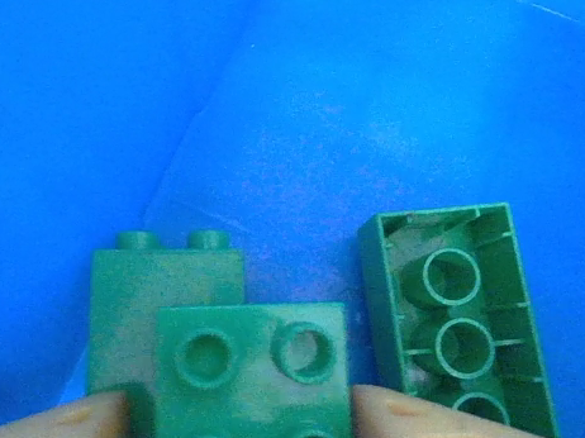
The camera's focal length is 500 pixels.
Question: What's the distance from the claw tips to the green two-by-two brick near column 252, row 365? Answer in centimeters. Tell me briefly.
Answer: Approximately 2.0 centimetres.

